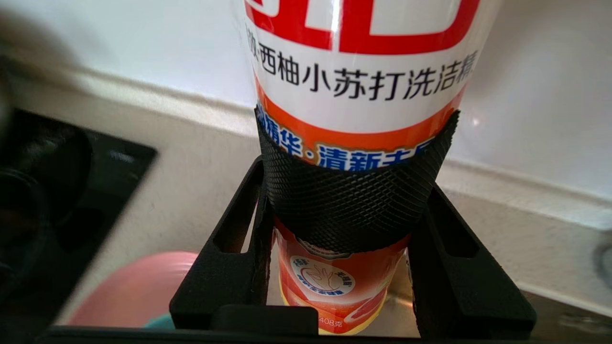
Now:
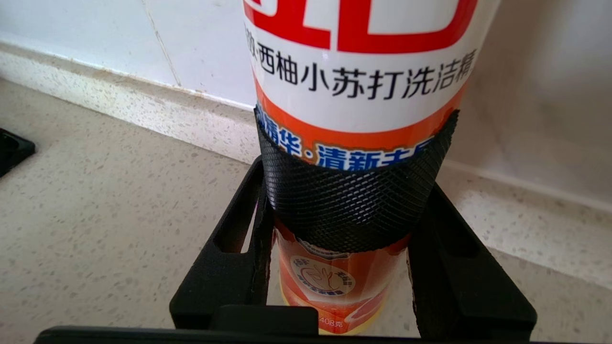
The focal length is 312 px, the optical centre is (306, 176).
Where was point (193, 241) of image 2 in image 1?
hidden
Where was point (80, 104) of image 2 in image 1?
[163, 116]
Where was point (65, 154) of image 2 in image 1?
[175, 156]
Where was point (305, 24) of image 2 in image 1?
on the gripper
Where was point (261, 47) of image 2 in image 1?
on the gripper
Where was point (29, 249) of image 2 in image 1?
[192, 218]
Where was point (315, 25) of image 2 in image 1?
on the gripper
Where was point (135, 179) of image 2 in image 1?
[233, 169]
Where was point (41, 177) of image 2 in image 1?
[169, 174]
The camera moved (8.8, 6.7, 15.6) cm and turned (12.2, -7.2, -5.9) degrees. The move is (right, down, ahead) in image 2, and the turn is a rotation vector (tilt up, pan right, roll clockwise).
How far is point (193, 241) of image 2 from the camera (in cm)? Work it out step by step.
Match in image 1: hidden, so can't triangulate
Depth ≈ 19.9 cm
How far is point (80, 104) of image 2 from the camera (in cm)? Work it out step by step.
Match in image 1: (163, 116)
Lens distortion: small
Without the rotation = (163, 116) rotated by (-12.2, 7.2, 5.9) degrees = (214, 173)
Shift in x = 214 − 80 = 134 px
Pixels from centre = 214 − 306 = -92 px
Depth = (focal length × move right − pixels from centre × move ahead) ÷ shift = (312 × 8.8 − (-92) × 15.6) ÷ 134 = (2745.6 − (-1435.2)) ÷ 134 = 4180.8 ÷ 134 = 31.2 cm
